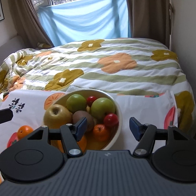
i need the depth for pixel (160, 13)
It's 849 millimetres away.
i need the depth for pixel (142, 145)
It's 64 millimetres away.
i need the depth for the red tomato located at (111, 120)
It's 226 millimetres away.
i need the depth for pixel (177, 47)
It's 861 millimetres away.
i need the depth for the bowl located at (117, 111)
It's 249 millimetres away.
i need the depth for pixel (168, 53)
It's 738 millimetres away.
